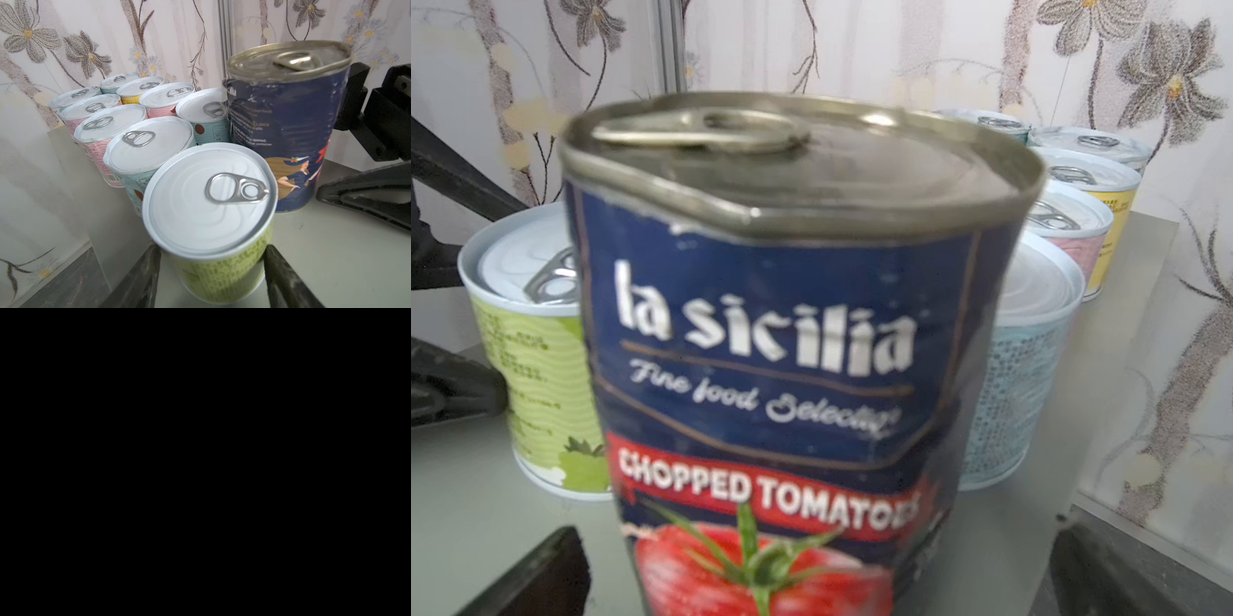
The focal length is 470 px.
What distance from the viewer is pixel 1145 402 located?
0.550 metres

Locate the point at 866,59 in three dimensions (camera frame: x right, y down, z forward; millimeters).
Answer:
(59, -304, 602)

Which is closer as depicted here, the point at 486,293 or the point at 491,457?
the point at 486,293

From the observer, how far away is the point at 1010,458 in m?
0.157

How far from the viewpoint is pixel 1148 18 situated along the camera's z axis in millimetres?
428

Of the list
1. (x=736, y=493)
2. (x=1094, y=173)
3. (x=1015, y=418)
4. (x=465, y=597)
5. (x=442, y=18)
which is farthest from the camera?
(x=442, y=18)

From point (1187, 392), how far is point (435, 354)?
643mm

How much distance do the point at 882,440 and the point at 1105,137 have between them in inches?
13.78

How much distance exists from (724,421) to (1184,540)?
28.12 inches

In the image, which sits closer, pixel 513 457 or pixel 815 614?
pixel 815 614

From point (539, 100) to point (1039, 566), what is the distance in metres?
0.778

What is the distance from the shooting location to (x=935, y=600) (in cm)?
12.4

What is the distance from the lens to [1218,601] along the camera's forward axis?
19.78 inches

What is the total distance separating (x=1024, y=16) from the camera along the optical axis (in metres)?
0.485

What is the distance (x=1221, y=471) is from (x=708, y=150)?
0.674 metres

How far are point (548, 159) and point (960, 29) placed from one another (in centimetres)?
60.0

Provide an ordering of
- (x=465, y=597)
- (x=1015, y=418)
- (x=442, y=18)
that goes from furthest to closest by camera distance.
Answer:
(x=442, y=18) > (x=1015, y=418) > (x=465, y=597)

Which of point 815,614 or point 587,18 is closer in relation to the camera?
point 815,614

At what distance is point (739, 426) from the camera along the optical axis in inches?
2.53

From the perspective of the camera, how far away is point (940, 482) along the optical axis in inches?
3.13

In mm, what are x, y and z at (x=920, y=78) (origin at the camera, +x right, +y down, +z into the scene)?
(121, -266, 570)

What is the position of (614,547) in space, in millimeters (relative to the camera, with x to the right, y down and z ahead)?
(-56, 61, 130)

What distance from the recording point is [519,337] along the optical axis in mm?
118
